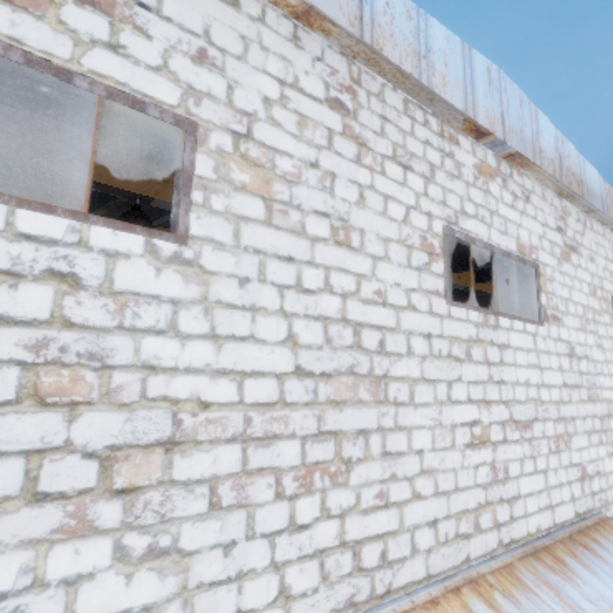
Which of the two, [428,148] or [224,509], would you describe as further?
[428,148]

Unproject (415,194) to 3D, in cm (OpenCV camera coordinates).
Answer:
(135, -138, 629)

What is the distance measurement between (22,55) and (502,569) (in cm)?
692

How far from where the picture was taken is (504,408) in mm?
7149

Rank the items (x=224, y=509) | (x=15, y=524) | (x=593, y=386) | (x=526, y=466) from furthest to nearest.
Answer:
(x=593, y=386) → (x=526, y=466) → (x=224, y=509) → (x=15, y=524)

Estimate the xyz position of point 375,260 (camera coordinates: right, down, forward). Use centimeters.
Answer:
(76, -51, 563)

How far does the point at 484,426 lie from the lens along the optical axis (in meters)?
6.75

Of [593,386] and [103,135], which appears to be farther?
[593,386]

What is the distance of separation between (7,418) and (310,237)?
9.17 ft

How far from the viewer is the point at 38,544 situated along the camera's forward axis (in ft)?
10.9

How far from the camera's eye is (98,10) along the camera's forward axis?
12.6 feet

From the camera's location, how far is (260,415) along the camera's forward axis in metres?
4.44

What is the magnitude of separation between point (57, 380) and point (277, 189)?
2.39m

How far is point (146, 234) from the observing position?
395 centimetres

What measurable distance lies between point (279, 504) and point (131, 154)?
6605 millimetres

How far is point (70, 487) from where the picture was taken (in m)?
3.45

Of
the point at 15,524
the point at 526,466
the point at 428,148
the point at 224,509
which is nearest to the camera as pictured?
the point at 15,524

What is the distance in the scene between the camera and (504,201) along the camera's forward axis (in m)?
7.93

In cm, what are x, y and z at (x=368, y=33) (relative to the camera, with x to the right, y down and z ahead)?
(69, -299, 552)

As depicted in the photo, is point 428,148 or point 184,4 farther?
point 428,148

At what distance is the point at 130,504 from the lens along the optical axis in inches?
145

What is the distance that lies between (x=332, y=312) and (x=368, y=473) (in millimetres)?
1586

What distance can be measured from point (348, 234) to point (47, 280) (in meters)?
2.88
